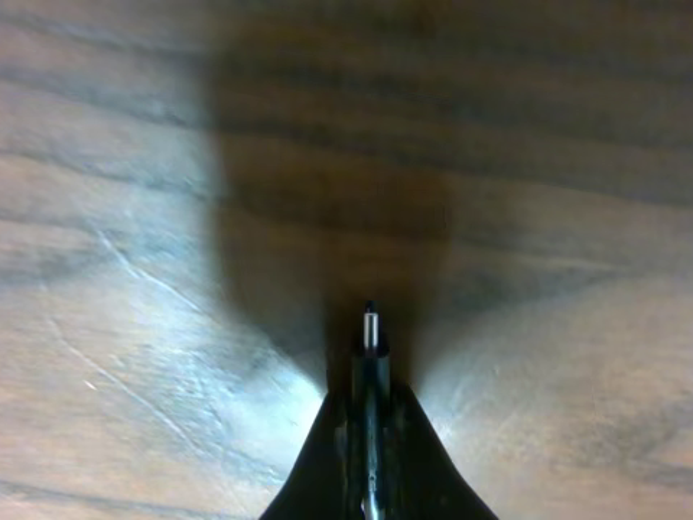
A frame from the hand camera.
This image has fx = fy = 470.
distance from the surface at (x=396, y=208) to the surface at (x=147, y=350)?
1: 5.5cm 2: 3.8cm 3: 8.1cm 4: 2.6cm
1
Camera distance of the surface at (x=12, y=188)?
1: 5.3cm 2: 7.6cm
2
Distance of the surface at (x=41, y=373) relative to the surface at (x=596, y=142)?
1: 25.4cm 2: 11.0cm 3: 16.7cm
2
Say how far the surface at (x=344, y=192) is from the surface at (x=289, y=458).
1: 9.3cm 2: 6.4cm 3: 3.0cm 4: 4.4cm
2
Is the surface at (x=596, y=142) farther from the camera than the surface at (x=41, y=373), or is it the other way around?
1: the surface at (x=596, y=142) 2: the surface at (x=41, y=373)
2
